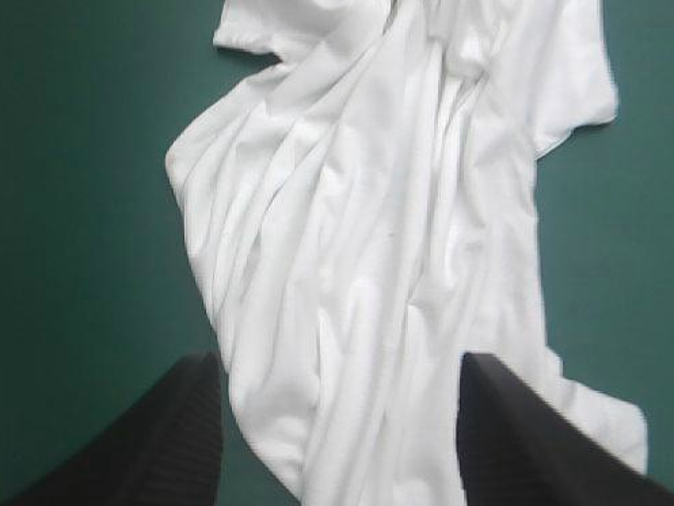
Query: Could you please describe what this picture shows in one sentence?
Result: A crumpled white T-shirt lies on a dark green surface, with two dark gripper fingers visible at the bottom of the view.
Query: does the T-shirt @ x=396, y=202 exceed 20cm in distance from the camera
True or false?
Result: true
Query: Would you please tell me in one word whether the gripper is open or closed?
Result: Open
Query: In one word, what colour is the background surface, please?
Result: Green
